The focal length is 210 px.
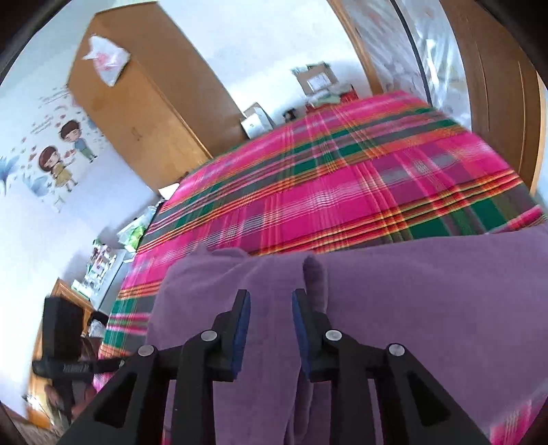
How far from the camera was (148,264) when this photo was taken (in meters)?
0.403

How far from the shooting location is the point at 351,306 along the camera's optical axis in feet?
0.458

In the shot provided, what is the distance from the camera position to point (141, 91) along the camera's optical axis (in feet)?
2.644

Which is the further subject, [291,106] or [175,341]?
[291,106]

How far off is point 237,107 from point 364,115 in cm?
134.1

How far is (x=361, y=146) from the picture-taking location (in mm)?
287

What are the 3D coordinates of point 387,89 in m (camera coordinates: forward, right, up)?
(1.082, 0.864, 1.121)

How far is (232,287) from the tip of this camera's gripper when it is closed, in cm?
6.2

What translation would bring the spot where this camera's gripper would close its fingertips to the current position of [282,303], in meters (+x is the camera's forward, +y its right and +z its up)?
(0.019, 0.006, -0.009)

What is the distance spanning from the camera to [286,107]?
1.277 m

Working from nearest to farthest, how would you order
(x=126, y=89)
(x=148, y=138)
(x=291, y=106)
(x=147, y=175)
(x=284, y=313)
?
(x=284, y=313), (x=126, y=89), (x=148, y=138), (x=291, y=106), (x=147, y=175)

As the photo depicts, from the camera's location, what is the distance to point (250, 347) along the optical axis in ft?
0.458

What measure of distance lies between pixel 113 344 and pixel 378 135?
634 millimetres

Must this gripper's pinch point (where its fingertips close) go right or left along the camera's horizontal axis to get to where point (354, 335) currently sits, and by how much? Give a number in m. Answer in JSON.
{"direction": "right", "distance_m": 0.055}

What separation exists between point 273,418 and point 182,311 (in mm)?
136

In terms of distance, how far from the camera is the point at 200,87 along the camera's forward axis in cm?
105.2

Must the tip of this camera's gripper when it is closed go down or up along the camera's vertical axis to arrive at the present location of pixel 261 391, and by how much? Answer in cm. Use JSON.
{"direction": "down", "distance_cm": 6.9}

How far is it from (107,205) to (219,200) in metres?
1.486

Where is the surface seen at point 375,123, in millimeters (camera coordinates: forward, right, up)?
(316, 196, 221)

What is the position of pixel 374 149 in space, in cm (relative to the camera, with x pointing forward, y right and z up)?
(26.7, 15.4, 13.6)

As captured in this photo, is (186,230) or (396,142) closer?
(396,142)

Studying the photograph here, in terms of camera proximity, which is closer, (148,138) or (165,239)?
(165,239)

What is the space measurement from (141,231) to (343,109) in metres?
1.018

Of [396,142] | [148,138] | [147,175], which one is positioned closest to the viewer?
[396,142]

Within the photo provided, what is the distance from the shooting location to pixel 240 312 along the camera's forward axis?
9.6cm

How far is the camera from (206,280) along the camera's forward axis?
0.657 feet

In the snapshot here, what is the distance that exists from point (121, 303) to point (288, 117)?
1.427 meters
